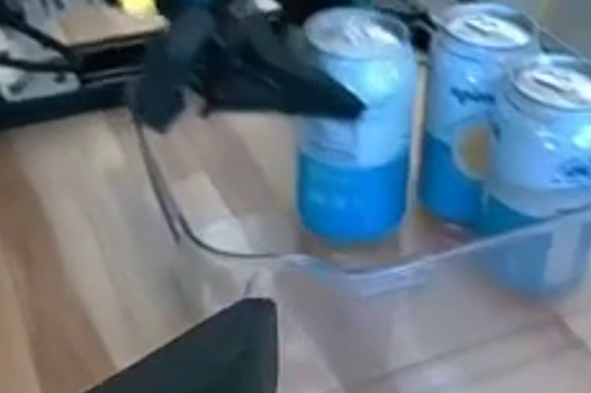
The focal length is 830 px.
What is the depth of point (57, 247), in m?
0.49
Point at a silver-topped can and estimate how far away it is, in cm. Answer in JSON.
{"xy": [484, 39], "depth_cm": 46.0}
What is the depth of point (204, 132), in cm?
59.7
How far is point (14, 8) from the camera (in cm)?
67.7
